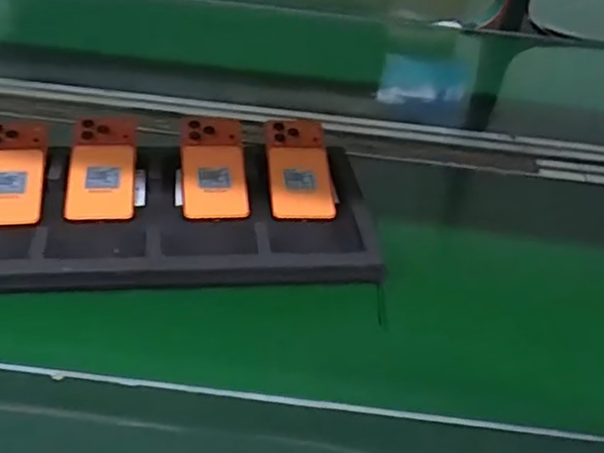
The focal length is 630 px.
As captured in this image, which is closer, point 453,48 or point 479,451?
point 479,451

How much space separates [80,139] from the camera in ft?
2.510

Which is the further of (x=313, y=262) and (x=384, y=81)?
(x=384, y=81)

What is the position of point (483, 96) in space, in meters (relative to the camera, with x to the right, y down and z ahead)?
(0.403, -0.289, 1.419)

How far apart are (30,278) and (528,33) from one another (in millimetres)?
1073

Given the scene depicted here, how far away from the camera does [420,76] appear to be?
239.9cm

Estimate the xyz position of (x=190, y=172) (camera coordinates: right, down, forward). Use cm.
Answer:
(-13.5, -6.5, 75.9)

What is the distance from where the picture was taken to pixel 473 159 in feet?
3.038

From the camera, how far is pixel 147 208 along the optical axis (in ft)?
2.380

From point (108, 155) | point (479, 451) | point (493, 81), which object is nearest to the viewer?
point (479, 451)

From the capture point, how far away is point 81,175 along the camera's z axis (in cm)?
73.1

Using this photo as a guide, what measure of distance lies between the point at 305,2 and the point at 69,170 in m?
2.087

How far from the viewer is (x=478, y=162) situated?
926 millimetres

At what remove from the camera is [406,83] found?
245.3cm

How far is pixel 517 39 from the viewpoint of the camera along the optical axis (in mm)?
1296

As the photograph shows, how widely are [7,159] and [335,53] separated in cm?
207.8

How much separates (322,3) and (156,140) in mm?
1934

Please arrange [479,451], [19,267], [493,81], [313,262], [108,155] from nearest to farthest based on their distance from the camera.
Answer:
[479,451] → [19,267] → [313,262] → [108,155] → [493,81]

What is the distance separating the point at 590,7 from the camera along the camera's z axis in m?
1.887

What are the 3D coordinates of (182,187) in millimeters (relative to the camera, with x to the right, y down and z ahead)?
(-142, -47, 746)

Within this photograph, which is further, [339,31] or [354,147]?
[339,31]

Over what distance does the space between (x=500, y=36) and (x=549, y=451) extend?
3.181 ft

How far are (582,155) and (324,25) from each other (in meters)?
1.829
